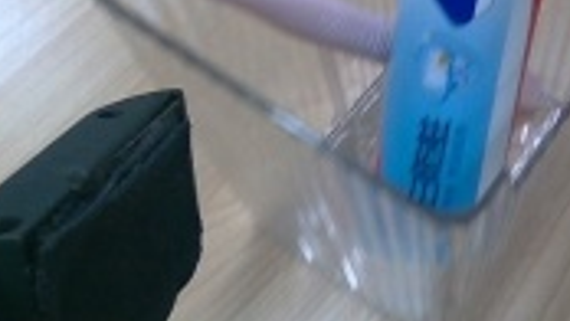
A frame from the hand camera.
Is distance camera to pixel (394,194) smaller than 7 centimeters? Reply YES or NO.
NO.

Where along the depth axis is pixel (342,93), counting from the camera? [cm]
Roughly 26.3 centimeters.

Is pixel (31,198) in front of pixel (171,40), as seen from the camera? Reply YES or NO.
YES.

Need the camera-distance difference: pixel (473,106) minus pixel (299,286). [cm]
Roughly -6.9 centimeters.

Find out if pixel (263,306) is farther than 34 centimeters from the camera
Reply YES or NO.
NO.

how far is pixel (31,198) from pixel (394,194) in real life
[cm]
Roughly 7.4 centimeters.

